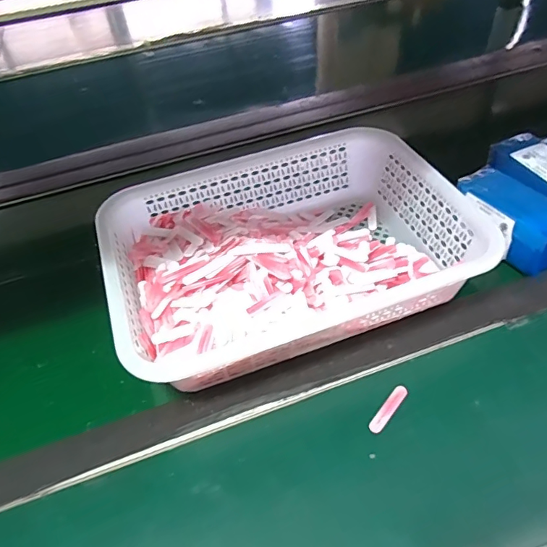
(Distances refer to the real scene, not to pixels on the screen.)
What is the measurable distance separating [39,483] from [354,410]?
0.27 m

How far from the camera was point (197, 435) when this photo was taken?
40.7 centimetres

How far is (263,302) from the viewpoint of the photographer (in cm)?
44.1

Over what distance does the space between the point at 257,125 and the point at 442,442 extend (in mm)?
625

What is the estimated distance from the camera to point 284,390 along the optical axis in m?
0.43

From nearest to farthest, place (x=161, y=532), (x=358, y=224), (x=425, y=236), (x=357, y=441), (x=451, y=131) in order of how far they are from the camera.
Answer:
(x=161, y=532) < (x=357, y=441) < (x=425, y=236) < (x=358, y=224) < (x=451, y=131)

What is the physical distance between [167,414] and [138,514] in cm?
8.5

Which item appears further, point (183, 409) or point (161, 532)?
point (183, 409)

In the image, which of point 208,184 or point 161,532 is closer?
point 161,532

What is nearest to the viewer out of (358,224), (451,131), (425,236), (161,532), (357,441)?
(161,532)

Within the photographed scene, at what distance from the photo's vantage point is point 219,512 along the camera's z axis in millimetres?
364

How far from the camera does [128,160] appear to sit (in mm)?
779

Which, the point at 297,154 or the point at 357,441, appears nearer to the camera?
the point at 357,441

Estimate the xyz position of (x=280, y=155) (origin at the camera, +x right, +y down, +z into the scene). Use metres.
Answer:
(0.008, -0.143, 0.572)

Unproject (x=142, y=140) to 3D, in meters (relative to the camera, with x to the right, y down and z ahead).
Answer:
(-0.216, -0.220, 0.785)

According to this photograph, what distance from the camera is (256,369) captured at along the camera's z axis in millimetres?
441

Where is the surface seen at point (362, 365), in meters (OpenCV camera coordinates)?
(0.083, 0.086, 0.442)

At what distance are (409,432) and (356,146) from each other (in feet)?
1.14

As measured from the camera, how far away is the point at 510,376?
42.3cm

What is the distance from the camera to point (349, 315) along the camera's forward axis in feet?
1.43

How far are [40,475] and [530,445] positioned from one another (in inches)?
15.91

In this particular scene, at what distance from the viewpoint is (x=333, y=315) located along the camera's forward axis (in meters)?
0.43

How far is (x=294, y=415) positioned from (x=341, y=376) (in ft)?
0.19
